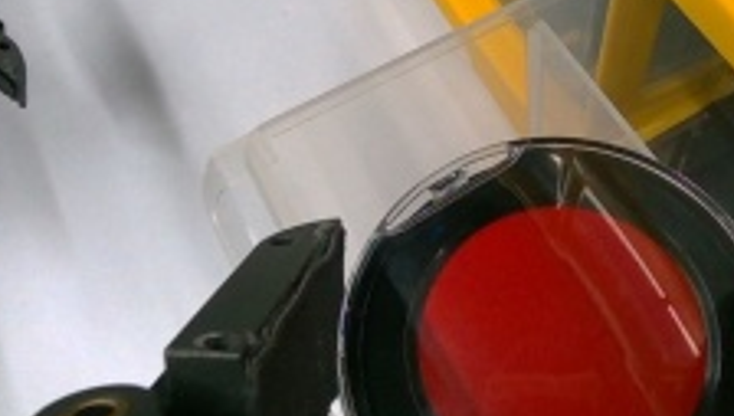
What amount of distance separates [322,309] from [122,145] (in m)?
0.217

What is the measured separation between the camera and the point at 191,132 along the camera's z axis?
0.922ft

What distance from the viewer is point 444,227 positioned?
87mm

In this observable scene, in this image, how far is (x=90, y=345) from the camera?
0.817 feet

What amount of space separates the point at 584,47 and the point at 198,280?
15.0 centimetres

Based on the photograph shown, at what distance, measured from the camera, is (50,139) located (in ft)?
0.952

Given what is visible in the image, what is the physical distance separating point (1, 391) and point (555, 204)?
220mm

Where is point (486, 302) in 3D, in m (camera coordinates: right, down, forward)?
(0.014, 0.011, 0.083)

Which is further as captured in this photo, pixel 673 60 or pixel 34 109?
pixel 34 109

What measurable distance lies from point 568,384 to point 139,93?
0.819 feet

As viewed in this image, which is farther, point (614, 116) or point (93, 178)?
point (93, 178)

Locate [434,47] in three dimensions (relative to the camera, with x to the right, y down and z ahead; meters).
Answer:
(0.015, -0.034, 0.150)

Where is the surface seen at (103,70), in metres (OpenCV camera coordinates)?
(-0.101, -0.054, 0.302)

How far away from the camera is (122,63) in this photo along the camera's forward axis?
30.2cm

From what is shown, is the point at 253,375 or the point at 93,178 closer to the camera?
the point at 253,375

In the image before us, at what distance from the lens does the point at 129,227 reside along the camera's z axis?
0.876 feet

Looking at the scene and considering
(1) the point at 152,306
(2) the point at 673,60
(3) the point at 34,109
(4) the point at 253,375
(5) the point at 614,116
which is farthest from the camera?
(3) the point at 34,109

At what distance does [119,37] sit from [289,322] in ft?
0.859

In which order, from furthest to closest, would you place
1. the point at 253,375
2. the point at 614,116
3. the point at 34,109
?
the point at 34,109 → the point at 614,116 → the point at 253,375

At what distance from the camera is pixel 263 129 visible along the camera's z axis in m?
0.148

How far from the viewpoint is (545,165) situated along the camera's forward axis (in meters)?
0.088

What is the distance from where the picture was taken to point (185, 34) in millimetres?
304

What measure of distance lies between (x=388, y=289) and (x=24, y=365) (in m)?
0.203
